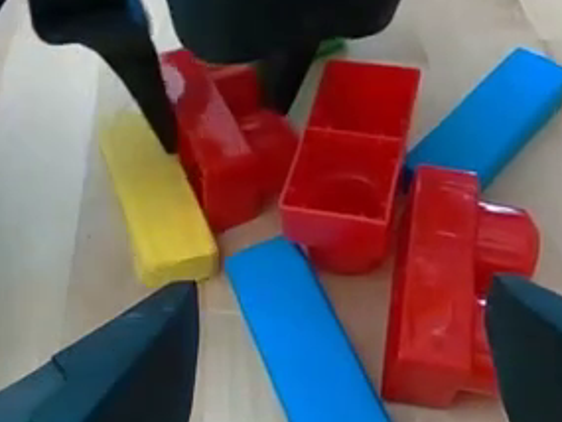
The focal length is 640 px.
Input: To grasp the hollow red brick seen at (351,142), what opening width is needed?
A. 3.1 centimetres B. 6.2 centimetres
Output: A. 3.1 centimetres
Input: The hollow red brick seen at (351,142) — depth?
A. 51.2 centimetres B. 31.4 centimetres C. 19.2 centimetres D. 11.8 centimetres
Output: C. 19.2 centimetres
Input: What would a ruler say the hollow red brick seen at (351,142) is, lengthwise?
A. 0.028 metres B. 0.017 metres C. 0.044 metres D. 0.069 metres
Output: D. 0.069 metres
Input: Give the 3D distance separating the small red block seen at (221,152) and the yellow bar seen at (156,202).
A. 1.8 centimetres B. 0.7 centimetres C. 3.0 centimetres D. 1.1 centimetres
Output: C. 3.0 centimetres
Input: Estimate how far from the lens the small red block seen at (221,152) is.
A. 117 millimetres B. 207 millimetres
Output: B. 207 millimetres
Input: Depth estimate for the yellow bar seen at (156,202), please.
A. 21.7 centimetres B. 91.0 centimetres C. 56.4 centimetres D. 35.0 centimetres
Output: A. 21.7 centimetres
